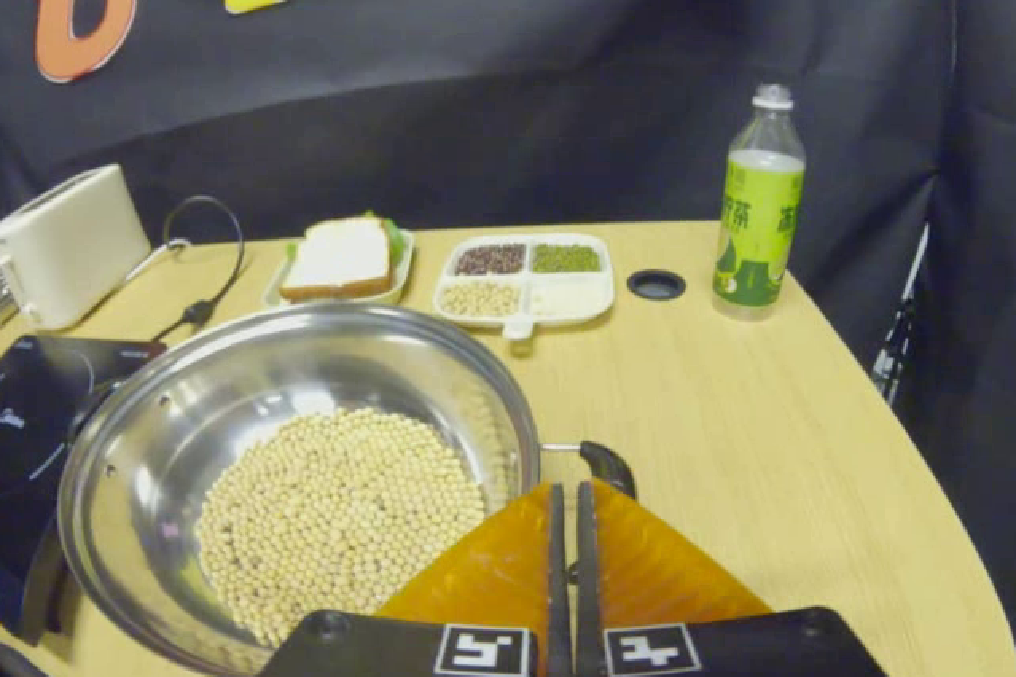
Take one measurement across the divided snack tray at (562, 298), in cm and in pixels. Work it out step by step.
Real span ≈ 16.5 cm
Edge pixels: (437, 285), (613, 285)
Span in pixels = 613 - 437 = 176 px
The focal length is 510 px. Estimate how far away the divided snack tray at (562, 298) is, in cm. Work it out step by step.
Distance = focal length × real span / span in pixels = 510 × 16.5 / 176 = 47.8 cm
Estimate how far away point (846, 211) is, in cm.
75.3
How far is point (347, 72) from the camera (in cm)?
59.1
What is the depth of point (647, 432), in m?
0.31
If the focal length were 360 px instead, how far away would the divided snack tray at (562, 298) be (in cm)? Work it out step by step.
Distance = focal length × real span / span in pixels = 360 × 16.5 / 176 = 33.8 cm
